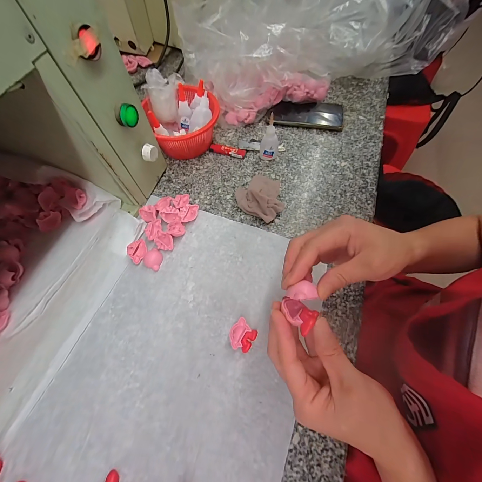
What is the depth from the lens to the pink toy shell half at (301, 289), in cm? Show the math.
Edges: (285, 294), (317, 291)
Real size across the line of sight ≈ 2.9 cm
Size in pixels = √((317 - 285)² + (294 - 291)²) = 32 px
Focal length ≈ 230 px
Distance = focal length · real size / size in pixels = 230 · 2.9 / 32 = 20.8 cm
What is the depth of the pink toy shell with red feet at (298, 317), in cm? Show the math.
Edges: (281, 303), (315, 324)
Real size across the line of sight ≈ 3.7 cm
Size in pixels = √((315 - 281)² + (324 - 303)²) = 40 px
Distance = focal length · real size / size in pixels = 230 · 3.7 / 40 = 21.3 cm
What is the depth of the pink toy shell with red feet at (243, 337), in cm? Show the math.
Edges: (251, 328), (232, 348)
Real size across the line of sight ≈ 3.7 cm
Size in pixels = √((251 - 232)² + (348 - 328)²) = 28 px
Distance = focal length · real size / size in pixels = 230 · 3.7 / 28 = 30.4 cm
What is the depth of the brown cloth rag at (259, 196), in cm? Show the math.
Edges: (237, 203), (284, 203)
Real size across the line of sight ≈ 8.3 cm
Size in pixels = 284 - 237 = 47 px
Distance = focal length · real size / size in pixels = 230 · 8.3 / 47 = 40.6 cm
